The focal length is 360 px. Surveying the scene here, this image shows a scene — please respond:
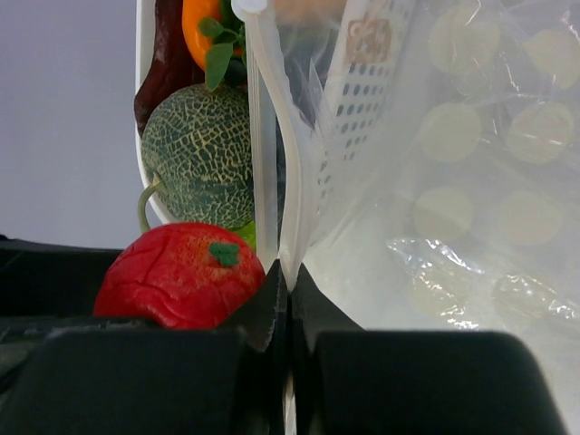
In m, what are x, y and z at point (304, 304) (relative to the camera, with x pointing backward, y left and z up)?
(-0.095, -0.003, -0.022)

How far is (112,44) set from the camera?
41.3cm

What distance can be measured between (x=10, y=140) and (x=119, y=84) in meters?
0.134

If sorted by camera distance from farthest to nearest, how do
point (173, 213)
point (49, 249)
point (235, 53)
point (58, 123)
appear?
1. point (58, 123)
2. point (173, 213)
3. point (235, 53)
4. point (49, 249)

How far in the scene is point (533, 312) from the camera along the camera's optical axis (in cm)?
21.5

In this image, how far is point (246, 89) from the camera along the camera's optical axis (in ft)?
0.868

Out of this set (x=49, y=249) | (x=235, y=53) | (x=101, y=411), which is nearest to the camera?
(x=101, y=411)

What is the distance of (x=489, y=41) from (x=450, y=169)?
0.248ft

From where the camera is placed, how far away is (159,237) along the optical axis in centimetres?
12.8

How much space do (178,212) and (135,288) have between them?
17.2 centimetres

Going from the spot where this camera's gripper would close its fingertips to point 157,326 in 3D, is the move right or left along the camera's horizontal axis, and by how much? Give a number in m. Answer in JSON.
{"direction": "left", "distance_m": 0.040}

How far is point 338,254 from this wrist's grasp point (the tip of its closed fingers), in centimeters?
15.6

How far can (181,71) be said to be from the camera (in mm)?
308

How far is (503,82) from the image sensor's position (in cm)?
19.8

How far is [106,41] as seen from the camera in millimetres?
407

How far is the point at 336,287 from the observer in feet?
0.995

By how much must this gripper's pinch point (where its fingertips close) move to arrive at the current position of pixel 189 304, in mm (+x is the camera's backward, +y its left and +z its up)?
(38, 31, -7)

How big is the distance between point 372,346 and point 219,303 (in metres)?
0.089

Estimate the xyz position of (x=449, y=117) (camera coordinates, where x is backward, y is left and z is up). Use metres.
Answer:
(-0.222, -0.098, 0.065)

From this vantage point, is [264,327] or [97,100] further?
[97,100]

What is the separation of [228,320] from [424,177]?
0.202 metres

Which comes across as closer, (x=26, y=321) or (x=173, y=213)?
(x=26, y=321)

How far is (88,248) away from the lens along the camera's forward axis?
0.167 meters

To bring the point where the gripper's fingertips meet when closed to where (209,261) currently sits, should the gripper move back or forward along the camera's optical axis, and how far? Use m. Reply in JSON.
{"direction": "back", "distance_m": 0.026}

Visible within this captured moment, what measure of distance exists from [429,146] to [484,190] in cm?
4.5

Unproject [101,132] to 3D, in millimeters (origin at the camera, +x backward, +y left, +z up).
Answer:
(-443, 242, 112)

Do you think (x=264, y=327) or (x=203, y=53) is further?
(x=203, y=53)
